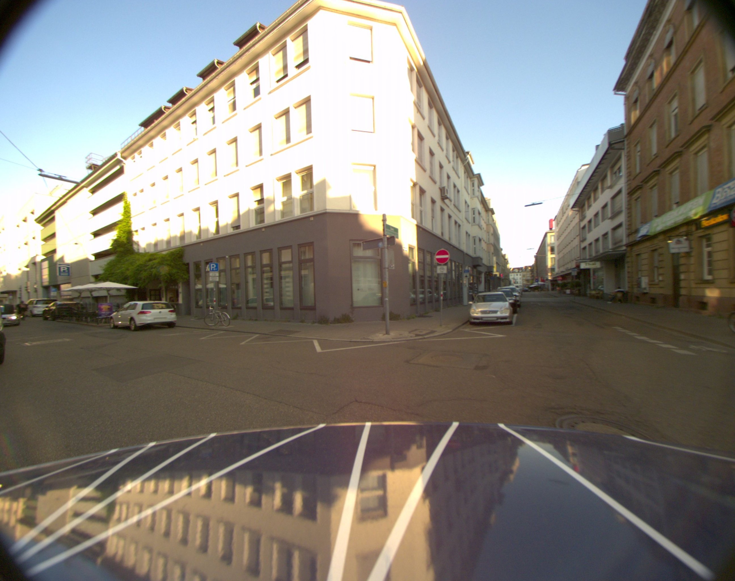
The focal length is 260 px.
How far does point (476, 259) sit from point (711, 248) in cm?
1904

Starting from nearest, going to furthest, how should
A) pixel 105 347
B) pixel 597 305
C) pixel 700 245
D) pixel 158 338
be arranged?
pixel 105 347
pixel 158 338
pixel 700 245
pixel 597 305

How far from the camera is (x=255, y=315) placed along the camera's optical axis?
14596mm

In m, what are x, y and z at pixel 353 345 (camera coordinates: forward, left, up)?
(8.24, 0.48, -1.68)

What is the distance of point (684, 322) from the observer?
35.0ft

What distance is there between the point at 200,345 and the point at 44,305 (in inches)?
1325

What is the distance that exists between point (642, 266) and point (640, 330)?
11721 millimetres

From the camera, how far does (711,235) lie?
36.0 feet

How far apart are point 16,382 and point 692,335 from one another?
18315mm

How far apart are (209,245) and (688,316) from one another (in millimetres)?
26013

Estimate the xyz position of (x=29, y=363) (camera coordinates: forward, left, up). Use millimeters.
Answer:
(7312, 9614, -1996)

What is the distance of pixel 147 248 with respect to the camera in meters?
21.6

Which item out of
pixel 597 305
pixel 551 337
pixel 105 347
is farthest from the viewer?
pixel 597 305

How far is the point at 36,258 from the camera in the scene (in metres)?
44.3

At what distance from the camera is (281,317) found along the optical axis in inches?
531

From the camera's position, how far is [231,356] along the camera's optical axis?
23.3 ft

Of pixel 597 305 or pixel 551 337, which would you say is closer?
pixel 551 337

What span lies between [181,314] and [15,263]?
67.7 metres

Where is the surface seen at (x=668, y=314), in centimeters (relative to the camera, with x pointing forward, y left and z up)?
(1316, -1527, -106)

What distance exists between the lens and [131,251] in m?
22.8

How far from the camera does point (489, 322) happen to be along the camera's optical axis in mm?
10570

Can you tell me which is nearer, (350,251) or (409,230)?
(350,251)

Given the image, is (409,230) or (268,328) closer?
(268,328)
